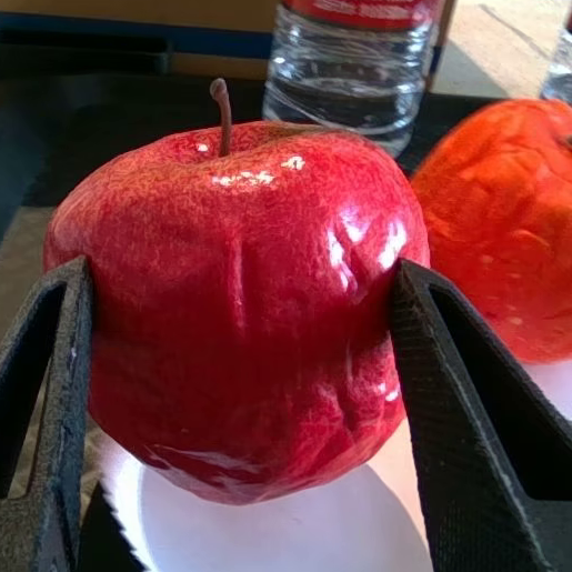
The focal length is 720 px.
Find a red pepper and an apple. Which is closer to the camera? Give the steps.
Red pepper: at (559, 218), depth ~ 17.9 cm
Apple: at (242, 227), depth ~ 9.8 cm
Comparison: 9.8 < 17.9
Closer to the camera: apple
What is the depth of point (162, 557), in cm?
15.3
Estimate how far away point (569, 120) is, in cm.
20.3
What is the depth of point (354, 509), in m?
0.169
